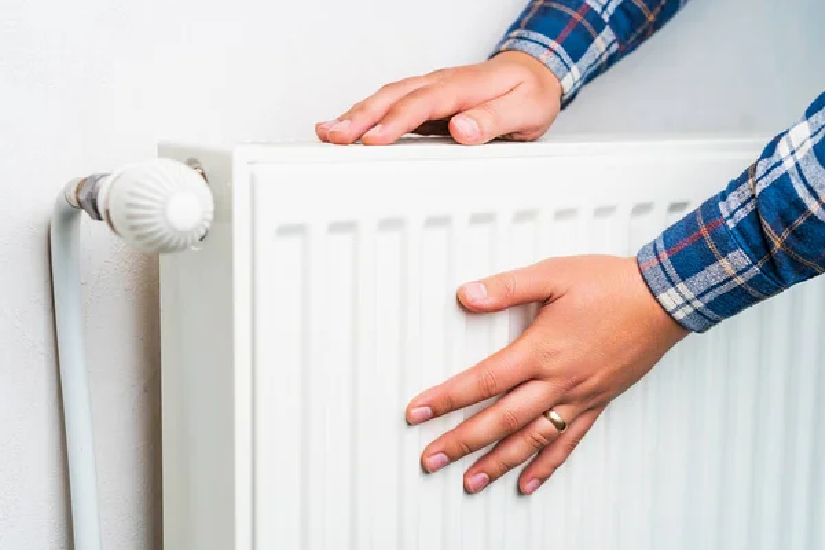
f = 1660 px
how big is the thermostatic radiator valve at pixel (149, 204) lengthwise

8.6 cm

With the gripper opened to 7 cm, will the thermostatic radiator valve at pixel (149, 204) fit between the fingers?

yes

How far away from the viewer does the thermostatic radiator valve at pixel (149, 204) sit?

94.0 cm

What's the range from the camera to the checked fabric cuff at pixel (703, 270)?

111.5 cm

